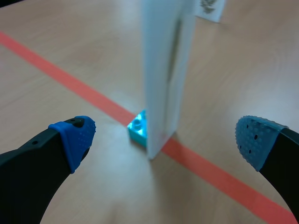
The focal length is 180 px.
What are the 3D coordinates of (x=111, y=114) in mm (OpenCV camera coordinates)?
(-46, -1, 211)

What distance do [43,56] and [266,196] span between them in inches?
12.93

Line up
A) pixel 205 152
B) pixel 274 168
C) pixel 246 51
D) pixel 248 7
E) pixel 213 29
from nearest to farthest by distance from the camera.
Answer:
pixel 274 168, pixel 205 152, pixel 246 51, pixel 213 29, pixel 248 7

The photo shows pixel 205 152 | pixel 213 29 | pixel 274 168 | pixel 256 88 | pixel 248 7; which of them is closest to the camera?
pixel 274 168

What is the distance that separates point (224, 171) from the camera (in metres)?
0.173

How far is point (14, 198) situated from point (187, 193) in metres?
0.133

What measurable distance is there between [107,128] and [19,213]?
0.452 feet

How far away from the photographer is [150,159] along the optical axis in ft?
0.588

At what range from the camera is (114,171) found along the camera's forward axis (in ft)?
0.564

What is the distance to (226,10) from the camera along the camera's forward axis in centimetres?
37.4

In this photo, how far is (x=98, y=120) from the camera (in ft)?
0.675

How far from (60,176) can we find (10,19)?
15.19 inches

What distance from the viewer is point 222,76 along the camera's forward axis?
0.253 metres

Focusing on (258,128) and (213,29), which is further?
(213,29)

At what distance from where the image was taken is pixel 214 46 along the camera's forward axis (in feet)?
0.971

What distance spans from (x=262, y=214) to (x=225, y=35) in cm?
27.9

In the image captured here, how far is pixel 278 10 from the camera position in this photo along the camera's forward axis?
0.379 meters

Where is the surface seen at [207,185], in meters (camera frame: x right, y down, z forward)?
(0.052, 0.063, 0.166)

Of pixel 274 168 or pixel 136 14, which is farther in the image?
pixel 136 14

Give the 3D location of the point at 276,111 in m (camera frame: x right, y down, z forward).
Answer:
(0.150, -0.005, 0.218)

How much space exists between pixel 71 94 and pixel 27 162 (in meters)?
0.174

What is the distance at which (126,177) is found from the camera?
0.168 meters

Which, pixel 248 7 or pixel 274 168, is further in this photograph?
pixel 248 7
